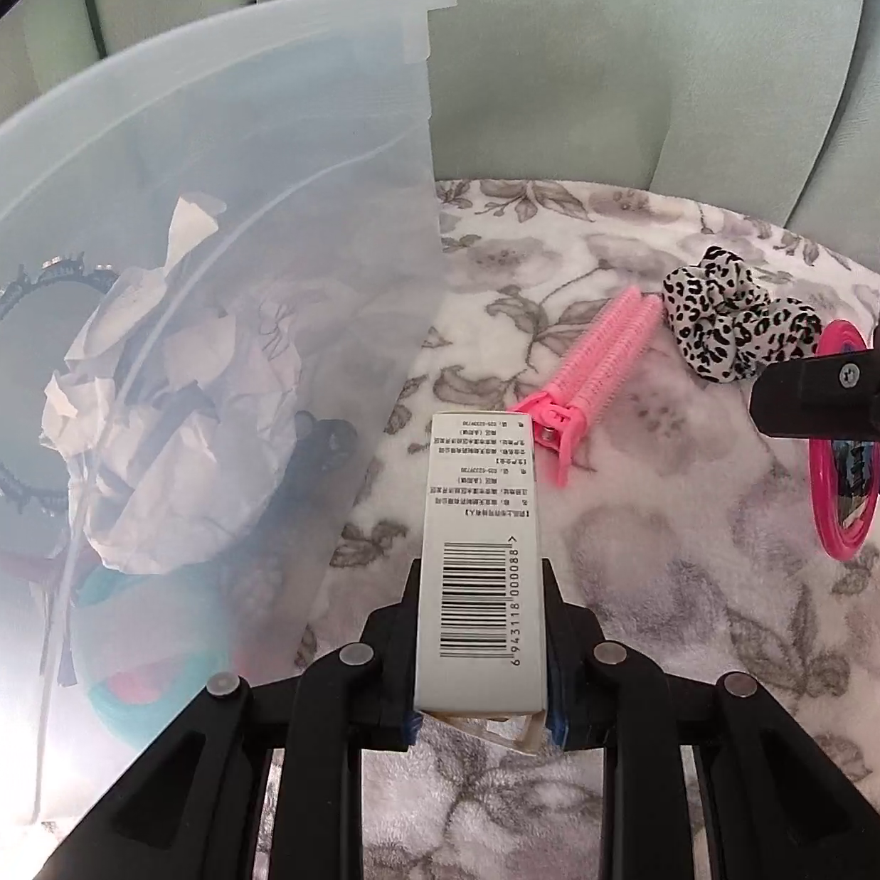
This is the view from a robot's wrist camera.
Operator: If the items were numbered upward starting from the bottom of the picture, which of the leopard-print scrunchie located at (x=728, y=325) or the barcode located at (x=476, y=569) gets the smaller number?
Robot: the barcode
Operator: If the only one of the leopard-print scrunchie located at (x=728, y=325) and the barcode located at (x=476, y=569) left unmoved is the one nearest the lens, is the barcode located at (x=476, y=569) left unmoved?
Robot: yes
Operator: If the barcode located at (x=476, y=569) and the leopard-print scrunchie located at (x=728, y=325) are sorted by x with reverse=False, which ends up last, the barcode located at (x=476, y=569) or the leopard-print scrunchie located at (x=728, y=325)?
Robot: the leopard-print scrunchie
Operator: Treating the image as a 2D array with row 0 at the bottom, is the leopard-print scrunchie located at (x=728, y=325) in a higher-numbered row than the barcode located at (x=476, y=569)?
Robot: yes
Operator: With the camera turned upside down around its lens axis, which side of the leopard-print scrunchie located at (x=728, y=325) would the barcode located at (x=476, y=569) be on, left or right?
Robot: right
